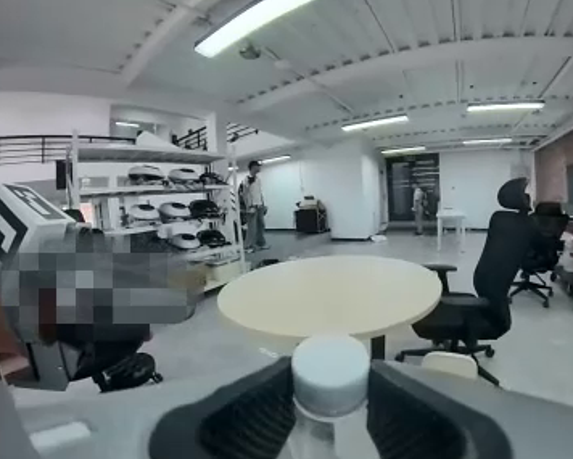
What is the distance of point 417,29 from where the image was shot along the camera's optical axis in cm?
176.9

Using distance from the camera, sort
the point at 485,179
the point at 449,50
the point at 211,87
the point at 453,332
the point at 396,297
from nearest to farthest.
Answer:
the point at 396,297 → the point at 453,332 → the point at 449,50 → the point at 211,87 → the point at 485,179

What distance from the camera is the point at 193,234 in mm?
3074

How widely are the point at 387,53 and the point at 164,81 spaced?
2.626 metres

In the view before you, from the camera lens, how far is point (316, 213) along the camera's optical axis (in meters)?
5.549

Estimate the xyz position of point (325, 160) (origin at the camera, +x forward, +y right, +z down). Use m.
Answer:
(5.230, 0.841, -1.539)

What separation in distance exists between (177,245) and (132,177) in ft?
2.881

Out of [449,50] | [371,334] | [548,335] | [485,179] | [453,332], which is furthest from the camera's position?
[485,179]

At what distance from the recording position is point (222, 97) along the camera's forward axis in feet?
11.090

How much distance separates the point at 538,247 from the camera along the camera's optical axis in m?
1.688

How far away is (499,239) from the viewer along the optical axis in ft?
3.140

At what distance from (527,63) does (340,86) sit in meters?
2.476

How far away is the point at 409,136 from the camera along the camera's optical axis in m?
4.982

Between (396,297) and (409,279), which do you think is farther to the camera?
(409,279)

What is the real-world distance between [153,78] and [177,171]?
3.961ft

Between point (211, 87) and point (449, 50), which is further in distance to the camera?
point (211, 87)

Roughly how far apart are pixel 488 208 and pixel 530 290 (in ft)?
12.015

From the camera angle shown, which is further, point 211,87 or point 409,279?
point 211,87

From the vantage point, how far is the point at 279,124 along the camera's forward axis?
437.9 cm

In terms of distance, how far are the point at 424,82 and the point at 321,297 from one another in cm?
350.5

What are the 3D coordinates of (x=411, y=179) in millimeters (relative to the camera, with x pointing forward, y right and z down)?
(5138, 2870, -1212)

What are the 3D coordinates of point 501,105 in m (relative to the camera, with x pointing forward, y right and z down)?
(2.364, 2.857, -1.804)

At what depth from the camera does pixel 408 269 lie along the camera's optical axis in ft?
3.379
